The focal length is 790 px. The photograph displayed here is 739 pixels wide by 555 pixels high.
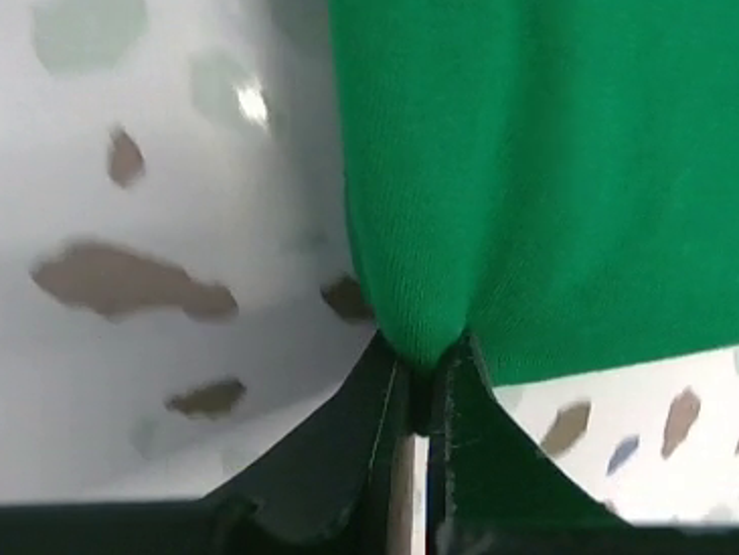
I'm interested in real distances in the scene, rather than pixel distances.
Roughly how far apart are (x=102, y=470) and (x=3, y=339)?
0.100ft

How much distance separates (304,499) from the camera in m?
0.08

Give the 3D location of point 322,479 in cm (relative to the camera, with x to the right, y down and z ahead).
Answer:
(-0.4, 2.0, 8.2)

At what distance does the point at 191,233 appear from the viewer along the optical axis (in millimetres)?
128

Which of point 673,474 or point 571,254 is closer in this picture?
point 571,254

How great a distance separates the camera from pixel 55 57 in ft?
0.36

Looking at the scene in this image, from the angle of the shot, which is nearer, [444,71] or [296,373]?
[444,71]

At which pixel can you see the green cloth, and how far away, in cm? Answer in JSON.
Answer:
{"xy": [701, 25], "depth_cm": 14.2}

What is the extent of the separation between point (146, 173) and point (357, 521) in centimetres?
7.0

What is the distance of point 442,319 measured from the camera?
0.14m

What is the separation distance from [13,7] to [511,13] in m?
0.07

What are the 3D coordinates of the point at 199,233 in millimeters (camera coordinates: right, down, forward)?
(-26, -7, 128)

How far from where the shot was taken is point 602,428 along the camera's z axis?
0.19 metres

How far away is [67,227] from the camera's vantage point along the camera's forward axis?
12.0 cm

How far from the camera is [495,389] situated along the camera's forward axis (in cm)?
17.0

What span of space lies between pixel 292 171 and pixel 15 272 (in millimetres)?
43

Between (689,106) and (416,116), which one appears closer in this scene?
(416,116)

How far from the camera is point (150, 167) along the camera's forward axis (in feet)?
0.40
